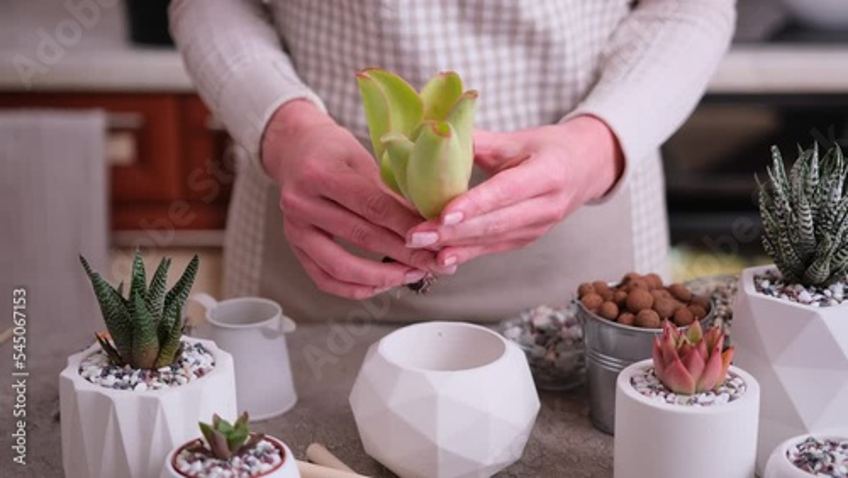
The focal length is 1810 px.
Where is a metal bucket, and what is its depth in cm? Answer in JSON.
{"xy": [613, 360], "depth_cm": 119.3}
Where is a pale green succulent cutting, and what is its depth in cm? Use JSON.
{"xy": [421, 136], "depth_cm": 108.7}
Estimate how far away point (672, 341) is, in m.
1.08
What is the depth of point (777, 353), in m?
1.14
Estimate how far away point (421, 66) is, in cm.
144.6
